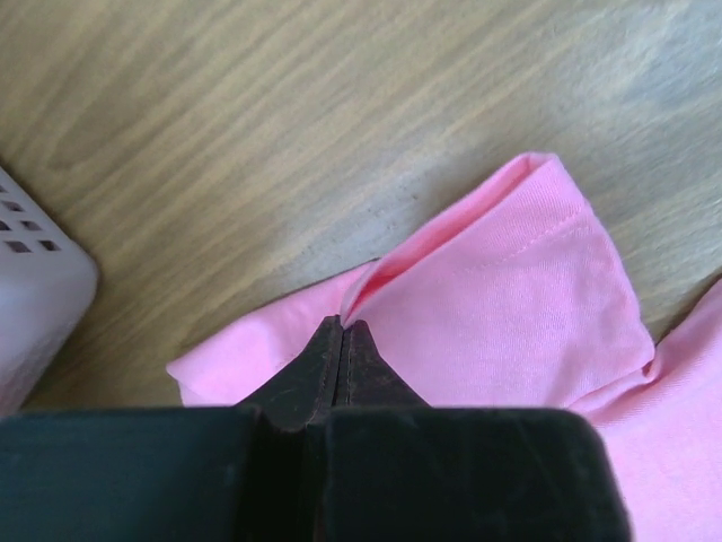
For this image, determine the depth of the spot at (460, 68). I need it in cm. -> 13.2 cm
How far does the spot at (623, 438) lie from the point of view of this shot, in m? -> 0.146 m
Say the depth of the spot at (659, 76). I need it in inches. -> 4.7 in
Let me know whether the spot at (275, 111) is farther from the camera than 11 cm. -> Yes
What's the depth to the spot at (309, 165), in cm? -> 15.5 cm
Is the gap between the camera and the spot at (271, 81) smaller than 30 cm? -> Yes
